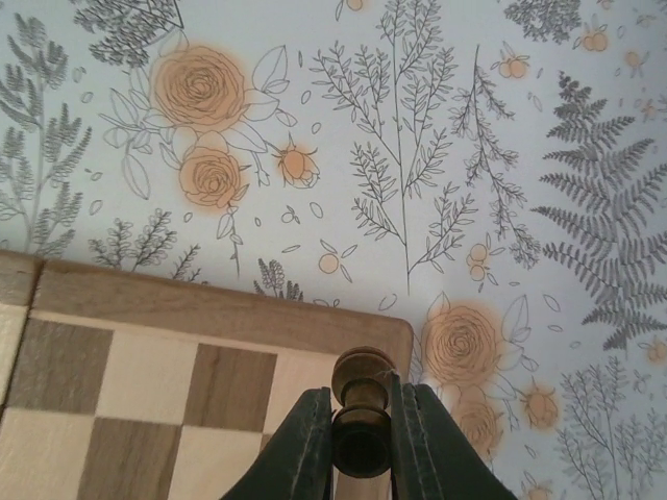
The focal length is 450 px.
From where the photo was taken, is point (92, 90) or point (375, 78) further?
point (375, 78)

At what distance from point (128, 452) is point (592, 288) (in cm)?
23.3

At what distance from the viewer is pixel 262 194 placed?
0.206 meters

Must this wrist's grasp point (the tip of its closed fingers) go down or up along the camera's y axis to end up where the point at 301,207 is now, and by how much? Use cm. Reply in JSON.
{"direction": "up", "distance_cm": 5.4}

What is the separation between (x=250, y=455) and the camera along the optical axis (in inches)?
6.77

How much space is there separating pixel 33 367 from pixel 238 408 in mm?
72

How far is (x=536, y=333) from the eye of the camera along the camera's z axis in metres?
0.226

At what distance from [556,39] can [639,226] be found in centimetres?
11.7

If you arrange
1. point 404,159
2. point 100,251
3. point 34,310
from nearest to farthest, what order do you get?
point 34,310, point 100,251, point 404,159

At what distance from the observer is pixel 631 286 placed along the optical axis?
24.0cm

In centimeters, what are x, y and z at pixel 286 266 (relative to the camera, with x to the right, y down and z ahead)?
(-2.1, 0.7, 20.6)

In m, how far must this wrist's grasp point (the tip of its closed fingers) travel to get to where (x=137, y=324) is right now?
0.109

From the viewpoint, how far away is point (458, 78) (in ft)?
0.756

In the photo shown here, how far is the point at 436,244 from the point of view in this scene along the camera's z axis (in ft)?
0.723

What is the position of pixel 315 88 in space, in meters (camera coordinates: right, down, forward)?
(-0.008, -0.077, 0.215)

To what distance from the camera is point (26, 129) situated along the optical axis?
0.190m

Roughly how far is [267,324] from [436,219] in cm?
9.9

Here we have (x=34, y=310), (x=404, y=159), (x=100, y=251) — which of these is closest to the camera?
(x=34, y=310)

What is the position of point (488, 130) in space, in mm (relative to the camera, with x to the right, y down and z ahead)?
(82, -63, 231)

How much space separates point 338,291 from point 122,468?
10.8 cm

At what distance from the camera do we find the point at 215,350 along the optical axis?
0.173m

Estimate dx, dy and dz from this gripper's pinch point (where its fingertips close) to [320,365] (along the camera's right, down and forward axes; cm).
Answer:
(-1.3, 1.1, 8.5)

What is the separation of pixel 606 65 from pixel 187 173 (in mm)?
239

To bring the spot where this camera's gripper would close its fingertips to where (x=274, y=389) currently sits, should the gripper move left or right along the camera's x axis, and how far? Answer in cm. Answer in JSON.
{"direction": "left", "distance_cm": 3.0}

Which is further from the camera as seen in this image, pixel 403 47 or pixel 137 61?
pixel 403 47

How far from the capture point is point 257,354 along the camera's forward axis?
17.6 centimetres

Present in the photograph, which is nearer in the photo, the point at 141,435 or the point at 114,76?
the point at 141,435
